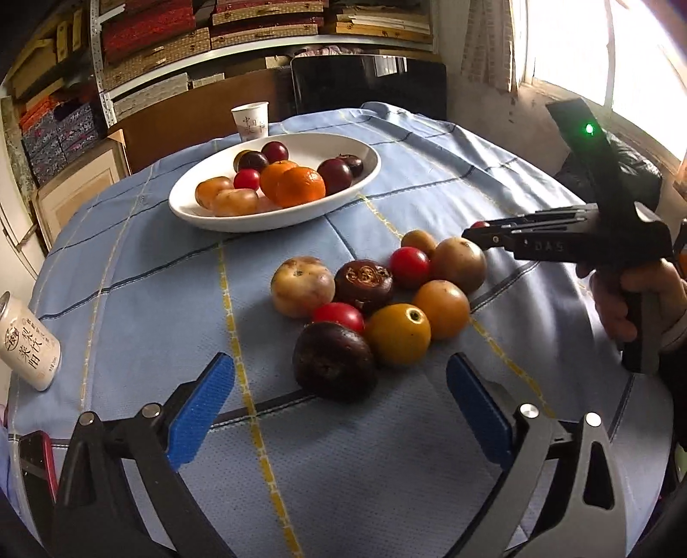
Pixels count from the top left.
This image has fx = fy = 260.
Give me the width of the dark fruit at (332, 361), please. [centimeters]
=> 4.2 cm
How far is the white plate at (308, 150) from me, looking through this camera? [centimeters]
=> 36.3 cm
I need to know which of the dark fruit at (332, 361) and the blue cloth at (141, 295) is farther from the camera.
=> the blue cloth
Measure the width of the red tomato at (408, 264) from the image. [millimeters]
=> 28 mm
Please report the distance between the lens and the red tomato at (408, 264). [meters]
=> 0.178 m
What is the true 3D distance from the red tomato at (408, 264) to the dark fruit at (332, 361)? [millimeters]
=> 92 mm
